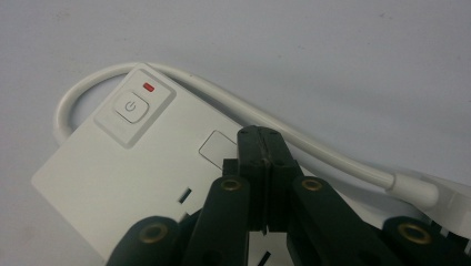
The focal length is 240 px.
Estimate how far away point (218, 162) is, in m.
0.113
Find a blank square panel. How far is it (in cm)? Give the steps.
Position in the image: (218, 146)
Edge pixels: (211, 161), (229, 138)
Apparent size = sqrt((229 - 211)**2 + (161 - 138)**2) = 29 px
Real size ~ 1.4 cm
Depth = focal length * real size / apparent size = 240 * 1.4 / 29 = 11.6 cm
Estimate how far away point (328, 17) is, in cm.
16.3
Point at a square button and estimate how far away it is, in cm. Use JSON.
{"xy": [131, 105], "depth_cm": 12.6}
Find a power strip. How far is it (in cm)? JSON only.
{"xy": [138, 183], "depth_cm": 11.4}
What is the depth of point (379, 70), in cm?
14.8
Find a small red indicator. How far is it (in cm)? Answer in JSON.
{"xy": [148, 87], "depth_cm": 12.9}
